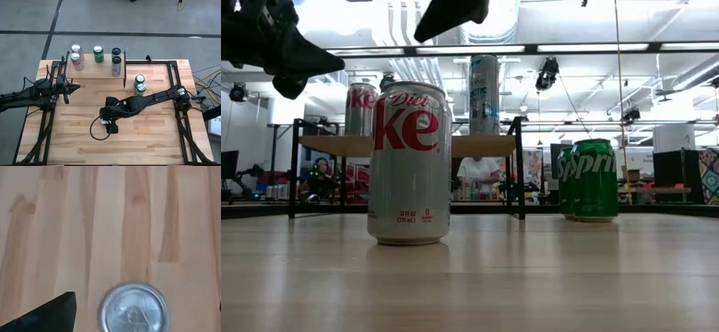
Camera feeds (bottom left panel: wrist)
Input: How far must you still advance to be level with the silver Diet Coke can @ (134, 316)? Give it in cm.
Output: About 5.3 cm.
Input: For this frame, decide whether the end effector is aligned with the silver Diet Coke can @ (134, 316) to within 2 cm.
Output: No.
